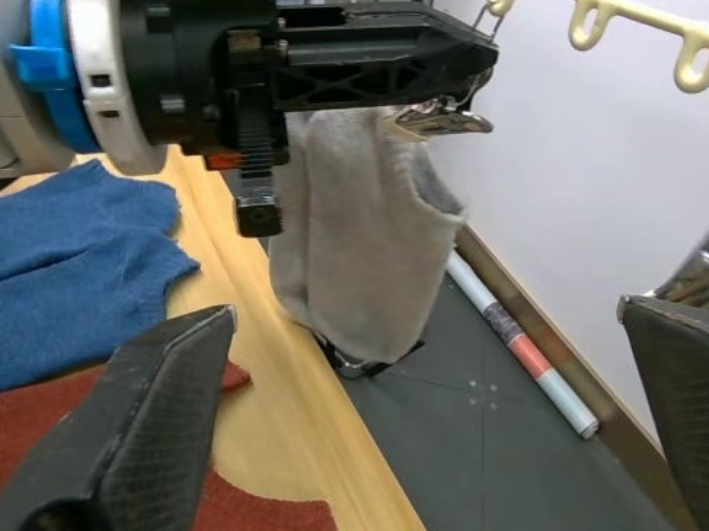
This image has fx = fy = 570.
Depth comparison between pixel column 254, row 266 and pixel column 95, row 48: which is farther?
Answer:
Pixel column 254, row 266, I'd say.
Depth comparison between pixel column 254, row 504 and pixel column 217, row 121: which is farther?
Answer:
Pixel column 254, row 504, I'd say.
Estimate how far from the lens pixel column 15, row 166 is.
Answer:
It's about 18.7 centimetres away.
camera to pixel column 264, row 194 distance pls
Answer:
Its depth is about 18.1 centimetres.
27 centimetres — is pixel column 22, row 24 closer than that to the camera? Yes or no?
Answer:
yes
